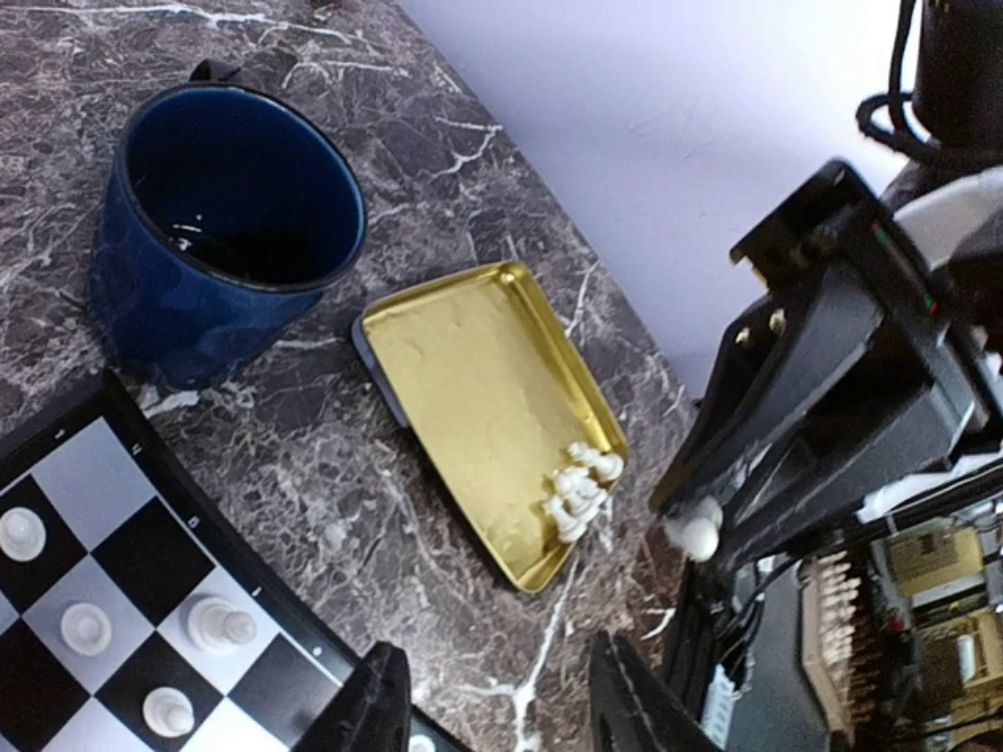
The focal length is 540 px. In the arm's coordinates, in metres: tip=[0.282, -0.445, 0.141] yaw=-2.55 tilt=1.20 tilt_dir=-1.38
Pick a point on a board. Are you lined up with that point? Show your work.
Board: at (137, 541)
Going straight down, the gripper lands at: (274, 669)
Gap right in the image ≈ -0.055 m
Gap up in the image ≈ 0.031 m
Image right, in the arm's axes = (cos(yaw), sin(yaw)) = (cos(-2.55), sin(-2.55)) = (-0.830, -0.558)
Image up, in the arm's axes = (-sin(yaw), cos(yaw)) = (0.558, -0.830)
Move = gap right · image right + gap up · image up = -0.055 · (-0.830, -0.558) + 0.031 · (0.558, -0.830) = (0.063, 0.005) m
Target = tip + move = (0.282, -0.445) + (0.063, 0.005) = (0.345, -0.440) m
Distance to move = √(0.063² + 0.005²) = 0.063 m
Lined up (within 0.02 m)? 0.063 ≥ 0.02, so no
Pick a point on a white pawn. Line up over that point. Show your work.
White pawn: at (572, 528)
Going straight down, the gripper lands at: (274, 669)
Gap right in the image ≈ 0.170 m
Gap up in the image ≈ 0.095 m
Image right, in the arm's axes = (cos(yaw), sin(yaw)) = (cos(-2.55), sin(-2.55)) = (-0.830, -0.558)
Image up, in the arm's axes = (-sin(yaw), cos(yaw)) = (0.558, -0.830)
Move = gap right · image right + gap up · image up = 0.170 · (-0.830, -0.558) + 0.095 · (0.558, -0.830) = (-0.088, -0.174) m
Target = tip + move = (0.282, -0.445) + (-0.088, -0.174) = (0.194, -0.619) m
Distance to move = √((-0.088)² + (-0.174)²) = 0.195 m
Lined up already (within 0.02 m)? 0.195 ≥ 0.02, so no
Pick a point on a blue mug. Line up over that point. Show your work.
Blue mug: at (235, 218)
Going straight down, the gripper lands at: (274, 669)
Gap right in the image ≈ -0.063 m
Gap up in the image ≈ 0.169 m
Image right, in the arm's axes = (cos(yaw), sin(yaw)) = (cos(-2.55), sin(-2.55)) = (-0.830, -0.558)
Image up, in the arm's axes = (-sin(yaw), cos(yaw)) = (0.558, -0.830)
Move = gap right · image right + gap up · image up = -0.063 · (-0.830, -0.558) + 0.169 · (0.558, -0.830) = (0.147, -0.105) m
Target = tip + move = (0.282, -0.445) + (0.147, -0.105) = (0.429, -0.550) m
Distance to move = √(0.147² + (-0.105)²) = 0.181 m
Lined up already (within 0.02 m)? 0.181 ≥ 0.02, so no
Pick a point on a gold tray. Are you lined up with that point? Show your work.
Gold tray: at (496, 392)
Going straight down, the gripper lands at: (274, 669)
Gap right in the image ≈ 0.119 m
Gap up in the image ≈ 0.173 m
Image right, in the arm's axes = (cos(yaw), sin(yaw)) = (cos(-2.55), sin(-2.55)) = (-0.830, -0.558)
Image up, in the arm's axes = (-sin(yaw), cos(yaw)) = (0.558, -0.830)
Move = gap right · image right + gap up · image up = 0.119 · (-0.830, -0.558) + 0.173 · (0.558, -0.830) = (-0.002, -0.210) m
Target = tip + move = (0.282, -0.445) + (-0.002, -0.210) = (0.280, -0.655) m
Distance to move = √((-0.002)² + (-0.210)²) = 0.210 m
Lined up (within 0.02 m)? 0.210 ≥ 0.02, so no
